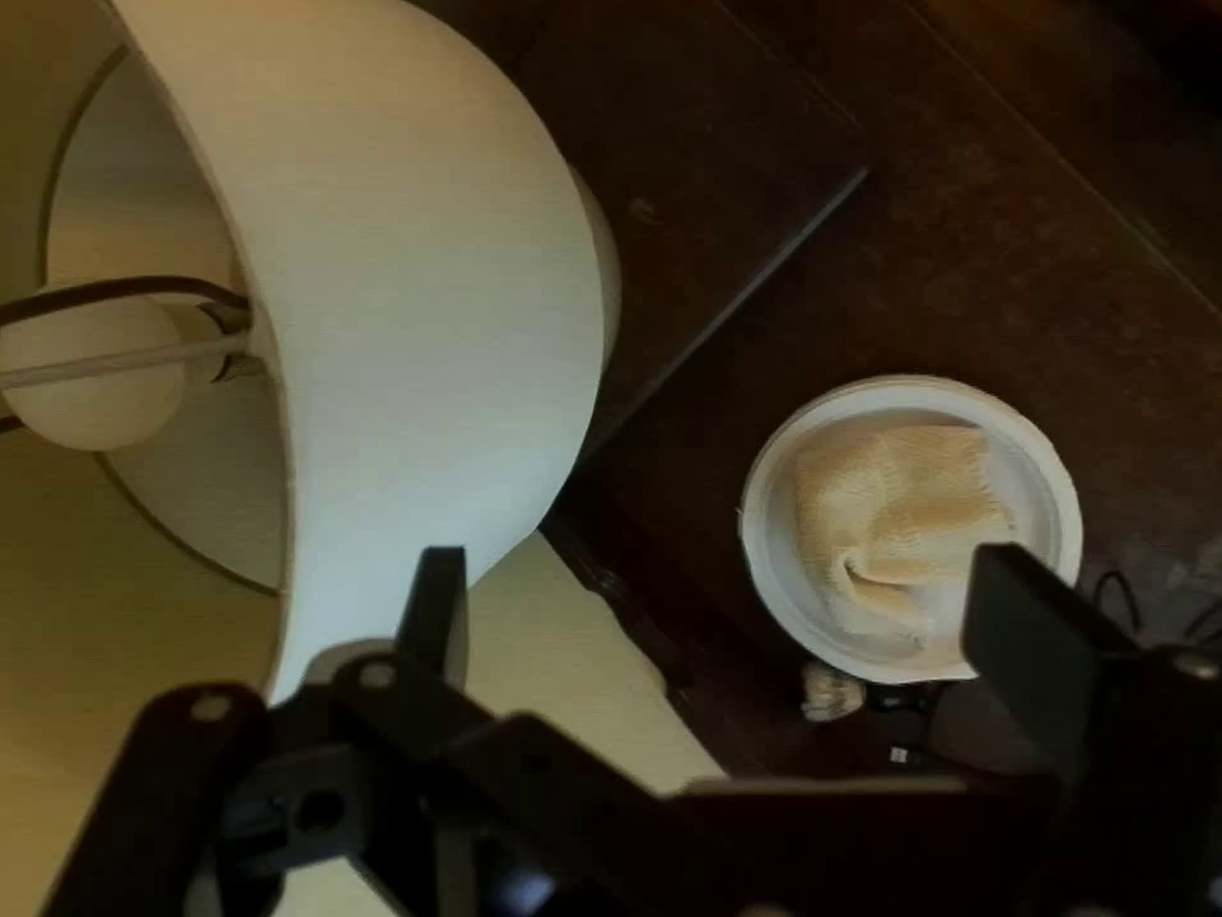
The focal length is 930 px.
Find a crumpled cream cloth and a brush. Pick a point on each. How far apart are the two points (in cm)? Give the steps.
Crumpled cream cloth: pixel (896, 511), depth ≈ 73.1 cm
Brush: pixel (833, 696), depth ≈ 80.1 cm
Gap across the image ≈ 16.4 cm
Depth gap = 80.1 - 73.1 = 7.0 cm
Distance = √(gap across the image² + depth gap²) = √(16.4² + 7.0²) = 17.8 cm
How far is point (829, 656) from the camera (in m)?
0.788
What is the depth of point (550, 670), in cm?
67.4
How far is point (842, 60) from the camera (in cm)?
70.6
